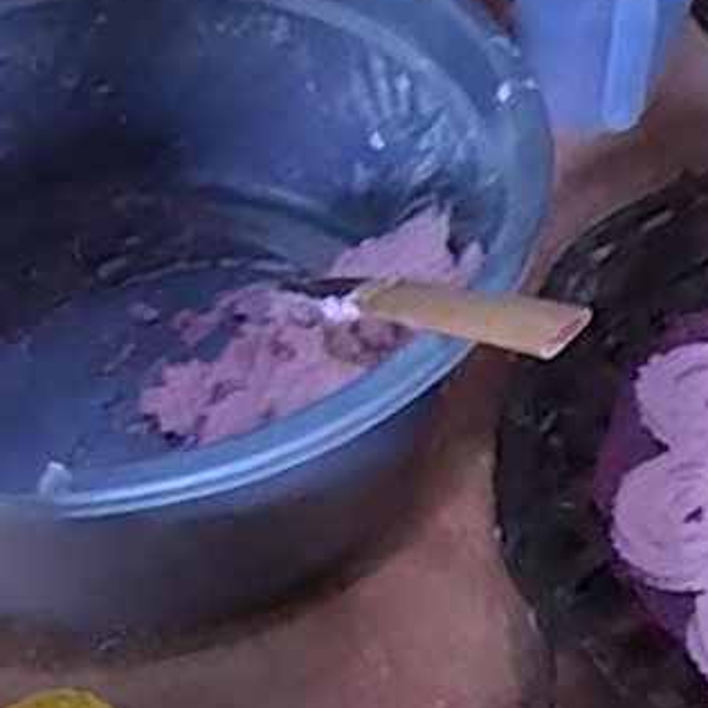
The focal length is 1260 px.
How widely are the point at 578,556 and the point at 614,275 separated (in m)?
0.19

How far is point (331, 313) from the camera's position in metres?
0.58

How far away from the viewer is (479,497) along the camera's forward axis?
65.2cm

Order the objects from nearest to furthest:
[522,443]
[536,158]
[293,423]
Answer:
[293,423], [536,158], [522,443]

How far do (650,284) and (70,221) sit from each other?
1.173 feet

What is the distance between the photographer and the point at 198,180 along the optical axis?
2.734 ft

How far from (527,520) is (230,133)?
33.3 centimetres

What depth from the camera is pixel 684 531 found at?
0.60 m

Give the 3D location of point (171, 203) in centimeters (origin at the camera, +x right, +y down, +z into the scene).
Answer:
(-11.7, -9.6, 83.1)

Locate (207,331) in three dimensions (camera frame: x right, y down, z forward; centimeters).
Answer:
(-8.5, -1.2, 74.8)

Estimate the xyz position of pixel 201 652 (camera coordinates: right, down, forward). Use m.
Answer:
(-0.074, 0.145, 0.602)

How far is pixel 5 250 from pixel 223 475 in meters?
0.36

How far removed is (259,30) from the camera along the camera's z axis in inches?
29.56

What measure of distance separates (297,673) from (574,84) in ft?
1.41

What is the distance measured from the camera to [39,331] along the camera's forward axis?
29.61 inches

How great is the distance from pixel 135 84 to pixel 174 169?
0.193 ft

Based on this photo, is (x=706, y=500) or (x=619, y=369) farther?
(x=619, y=369)

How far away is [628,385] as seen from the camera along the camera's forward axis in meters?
0.67

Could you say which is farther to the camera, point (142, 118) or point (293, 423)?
point (142, 118)

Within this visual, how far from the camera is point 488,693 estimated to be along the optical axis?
0.58 meters

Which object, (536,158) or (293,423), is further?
(536,158)

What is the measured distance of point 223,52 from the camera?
771 mm

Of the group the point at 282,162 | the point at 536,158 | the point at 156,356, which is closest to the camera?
the point at 536,158
